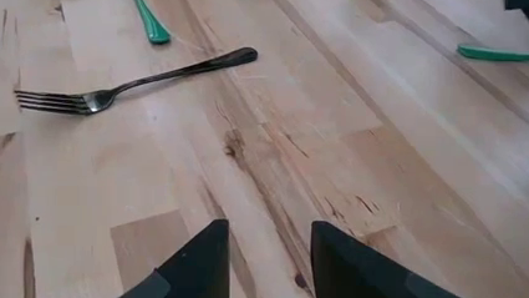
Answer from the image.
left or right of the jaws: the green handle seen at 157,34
Left
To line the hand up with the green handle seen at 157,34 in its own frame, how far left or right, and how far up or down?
8.4 cm to the left, 4.0 cm up
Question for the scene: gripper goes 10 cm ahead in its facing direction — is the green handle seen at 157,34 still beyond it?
Yes
